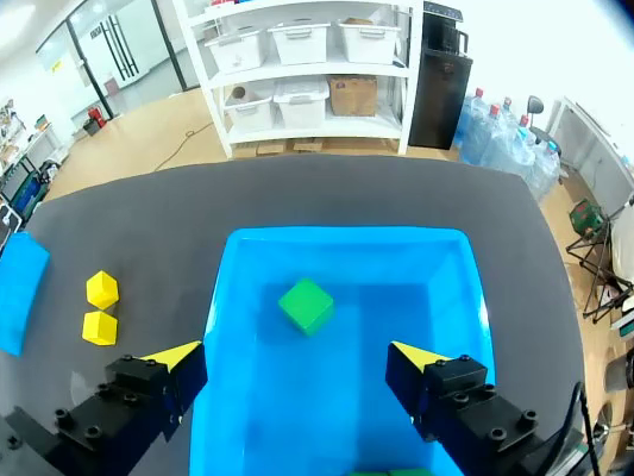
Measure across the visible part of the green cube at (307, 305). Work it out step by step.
True size ≈ 3.4 cm
Endpoints: (291, 322), (324, 289)
Size in pixels = √((324 - 291)² + (322 - 289)²) = 47 px
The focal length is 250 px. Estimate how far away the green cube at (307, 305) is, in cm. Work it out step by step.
Distance from the camera = focal length · true size / size in pixels = 250 · 3.4 / 47 = 18.1 cm
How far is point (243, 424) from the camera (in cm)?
15.6
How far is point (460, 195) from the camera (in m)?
0.26
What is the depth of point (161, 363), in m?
0.08
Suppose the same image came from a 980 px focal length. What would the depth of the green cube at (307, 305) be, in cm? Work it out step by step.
Distance from the camera = focal length · true size / size in pixels = 980 · 3.4 / 47 = 70.9 cm
